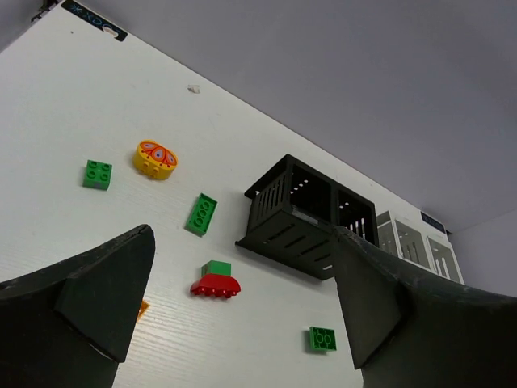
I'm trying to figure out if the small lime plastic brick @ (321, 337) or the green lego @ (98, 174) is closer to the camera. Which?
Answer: green lego
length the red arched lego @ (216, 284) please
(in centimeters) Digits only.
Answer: 6.5
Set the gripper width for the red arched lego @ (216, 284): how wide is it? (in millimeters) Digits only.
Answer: 28
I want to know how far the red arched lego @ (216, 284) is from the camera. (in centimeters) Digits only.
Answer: 42.6
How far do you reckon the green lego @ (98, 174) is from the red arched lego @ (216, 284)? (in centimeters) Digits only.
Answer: 21.7
